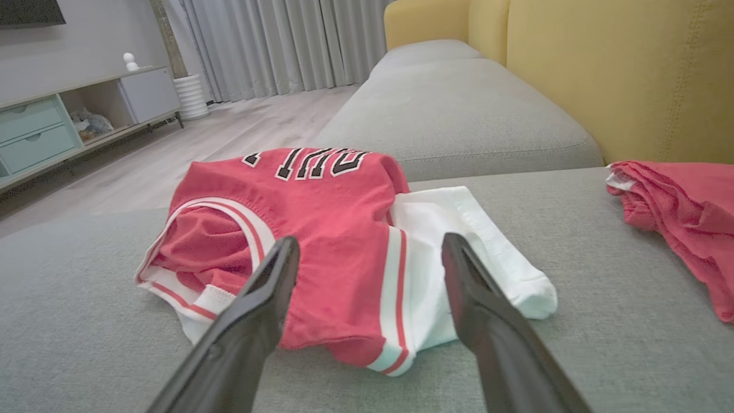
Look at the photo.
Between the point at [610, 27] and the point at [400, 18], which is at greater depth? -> the point at [400, 18]
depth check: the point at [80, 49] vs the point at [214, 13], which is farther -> the point at [214, 13]
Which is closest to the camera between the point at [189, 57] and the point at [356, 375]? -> the point at [356, 375]
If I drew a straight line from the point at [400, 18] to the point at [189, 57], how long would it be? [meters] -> approx. 2.19 metres
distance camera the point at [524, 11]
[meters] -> approx. 1.16 metres
